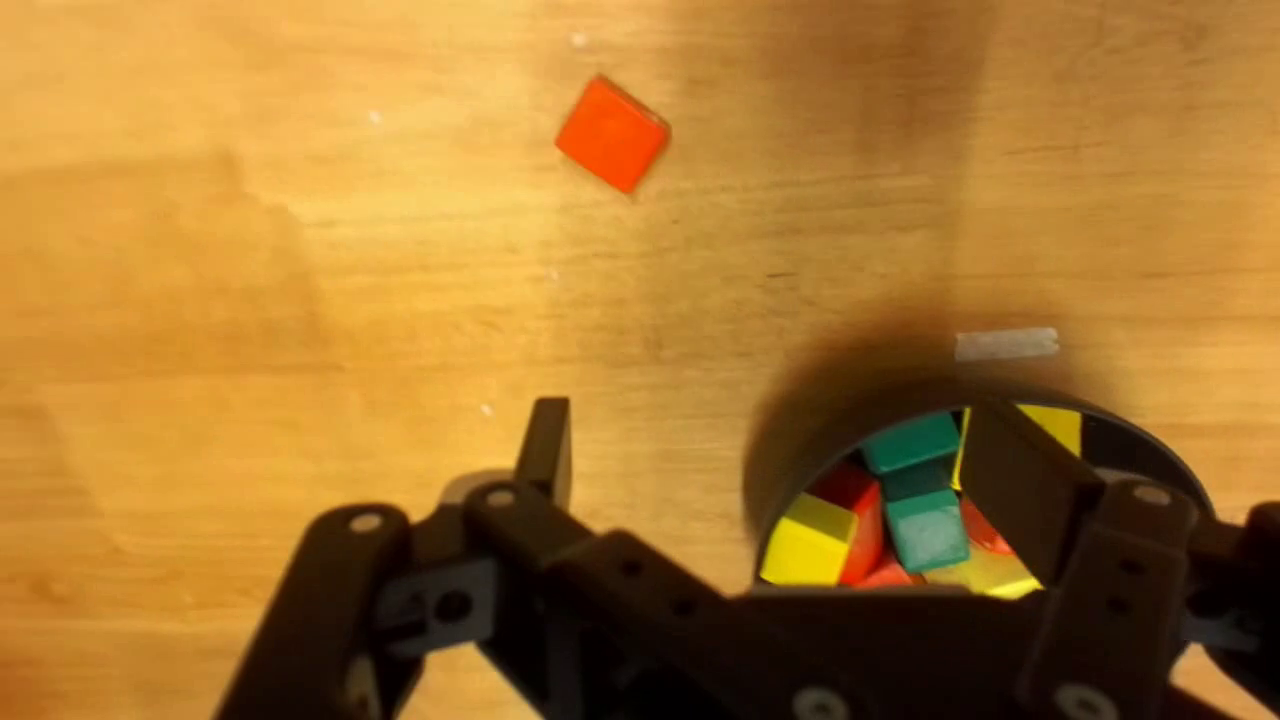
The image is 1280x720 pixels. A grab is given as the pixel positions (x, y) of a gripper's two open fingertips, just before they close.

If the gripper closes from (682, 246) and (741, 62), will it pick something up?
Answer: No

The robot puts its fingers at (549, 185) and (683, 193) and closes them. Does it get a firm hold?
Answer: No

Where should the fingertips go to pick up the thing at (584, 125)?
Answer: [[553, 88], [676, 177]]

